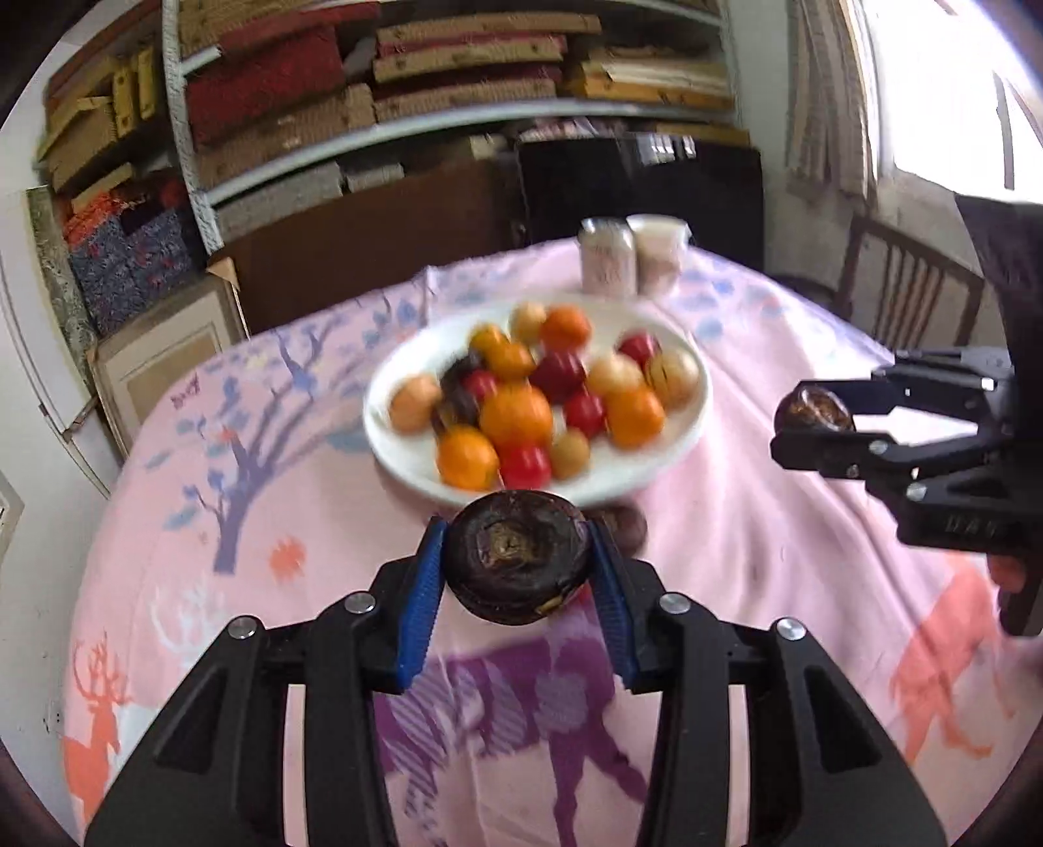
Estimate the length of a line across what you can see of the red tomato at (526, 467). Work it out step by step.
Real size ~ 2.9 cm
Edges: (500, 467), (551, 467)
Apparent size = 551 - 500 = 51 px
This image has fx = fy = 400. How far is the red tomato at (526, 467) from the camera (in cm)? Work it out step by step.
Depth = focal length * real size / apparent size = 400 * 2.9 / 51 = 22.7 cm
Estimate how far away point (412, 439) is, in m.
0.280
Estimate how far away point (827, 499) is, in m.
0.201
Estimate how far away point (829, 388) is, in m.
0.147
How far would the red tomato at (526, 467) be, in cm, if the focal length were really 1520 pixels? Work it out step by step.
Depth = focal length * real size / apparent size = 1520 * 2.9 / 51 = 86.4 cm
